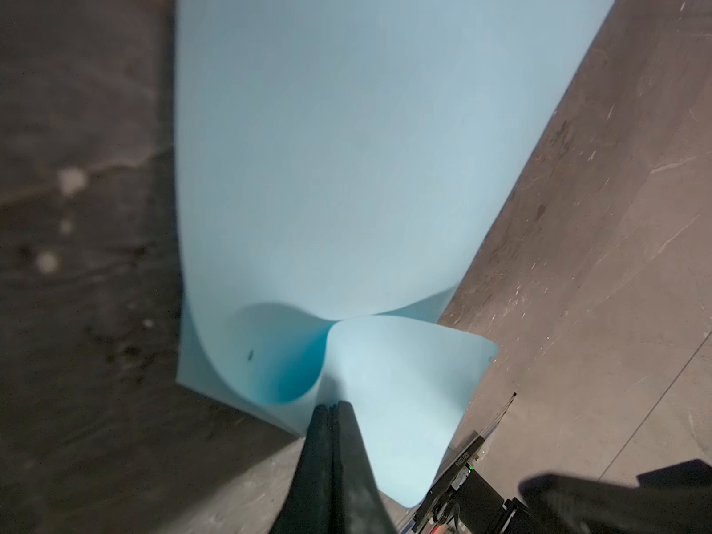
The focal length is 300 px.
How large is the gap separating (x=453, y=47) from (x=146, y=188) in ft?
0.182

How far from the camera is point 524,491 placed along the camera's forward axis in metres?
0.090

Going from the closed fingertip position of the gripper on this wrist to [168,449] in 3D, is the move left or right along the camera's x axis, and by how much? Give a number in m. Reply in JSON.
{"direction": "left", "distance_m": 0.030}

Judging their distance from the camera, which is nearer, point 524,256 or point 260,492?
point 260,492

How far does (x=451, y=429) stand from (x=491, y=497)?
1.350 feet

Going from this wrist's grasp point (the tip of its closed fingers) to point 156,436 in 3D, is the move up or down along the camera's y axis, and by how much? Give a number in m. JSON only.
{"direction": "up", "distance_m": 0.016}

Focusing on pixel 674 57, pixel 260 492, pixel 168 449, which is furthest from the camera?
pixel 674 57

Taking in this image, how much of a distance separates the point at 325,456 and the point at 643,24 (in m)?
0.195

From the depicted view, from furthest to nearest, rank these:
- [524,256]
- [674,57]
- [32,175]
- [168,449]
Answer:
[674,57] → [524,256] → [168,449] → [32,175]

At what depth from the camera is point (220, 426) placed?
6.7 centimetres

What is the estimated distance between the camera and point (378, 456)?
13.2 cm

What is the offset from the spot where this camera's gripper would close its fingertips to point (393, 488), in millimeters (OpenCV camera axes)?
(24, 42, 38)

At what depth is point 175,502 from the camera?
0.068 meters

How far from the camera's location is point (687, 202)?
0.575m

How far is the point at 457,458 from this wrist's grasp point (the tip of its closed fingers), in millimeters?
452

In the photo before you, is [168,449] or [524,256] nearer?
[168,449]

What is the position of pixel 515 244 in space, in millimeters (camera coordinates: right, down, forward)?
(81, -12, 160)

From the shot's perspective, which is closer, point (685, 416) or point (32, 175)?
point (32, 175)

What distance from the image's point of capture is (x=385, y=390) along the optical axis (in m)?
0.114

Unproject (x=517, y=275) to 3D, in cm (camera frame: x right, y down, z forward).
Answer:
(10.2, 0.4, 20.1)

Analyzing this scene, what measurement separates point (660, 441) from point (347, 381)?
0.777 metres

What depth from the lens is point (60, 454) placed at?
0.145ft

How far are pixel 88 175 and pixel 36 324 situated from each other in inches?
0.75

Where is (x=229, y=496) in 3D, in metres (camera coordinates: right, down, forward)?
(-0.035, 0.059, 0.083)

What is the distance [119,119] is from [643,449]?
85.6cm

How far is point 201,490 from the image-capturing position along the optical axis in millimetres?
73

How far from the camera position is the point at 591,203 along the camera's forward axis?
277 mm
